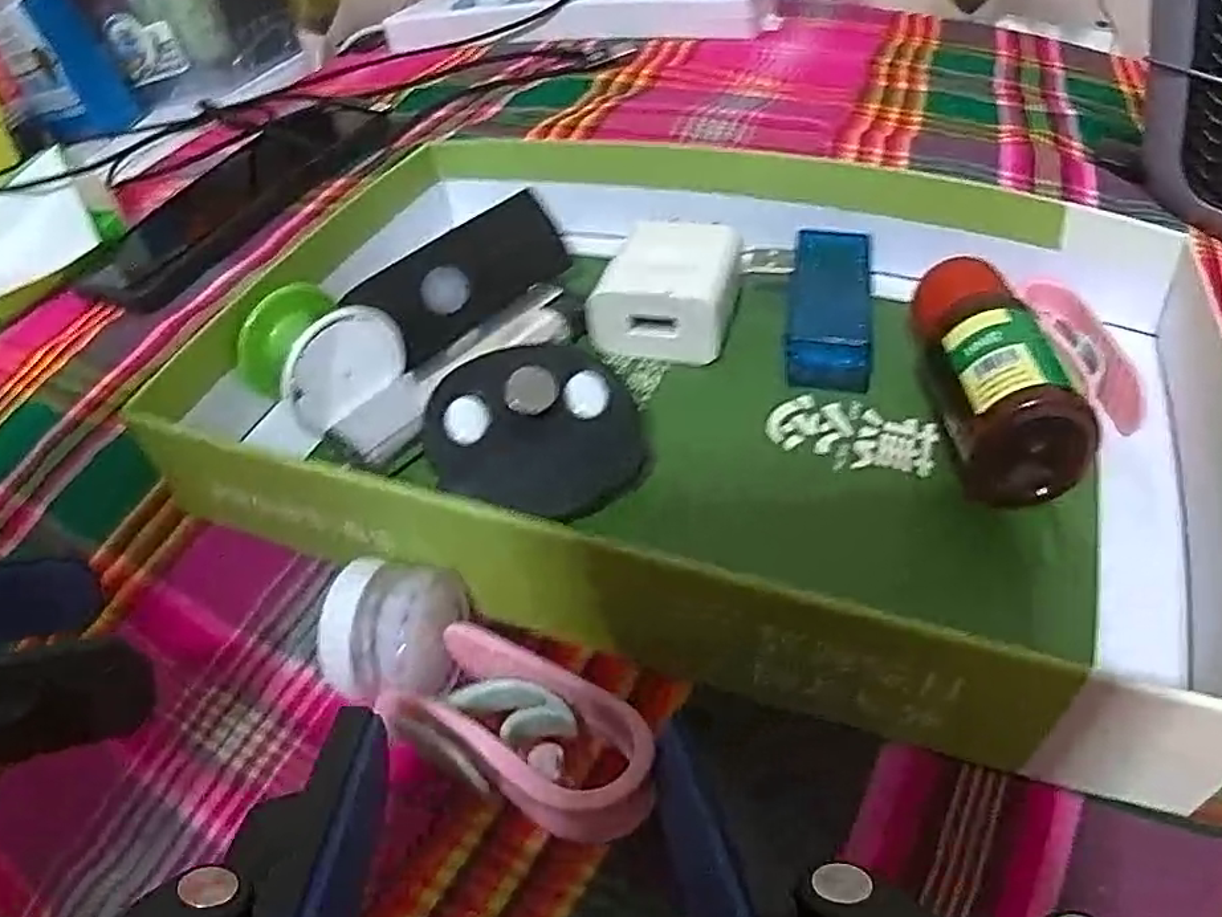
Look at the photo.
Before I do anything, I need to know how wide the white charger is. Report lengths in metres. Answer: 0.034 m
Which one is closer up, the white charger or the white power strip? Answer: The white charger
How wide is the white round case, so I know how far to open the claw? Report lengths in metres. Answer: 0.022 m
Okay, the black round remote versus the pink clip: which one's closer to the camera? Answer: The pink clip
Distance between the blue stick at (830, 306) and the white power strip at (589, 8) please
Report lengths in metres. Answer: 0.344 m
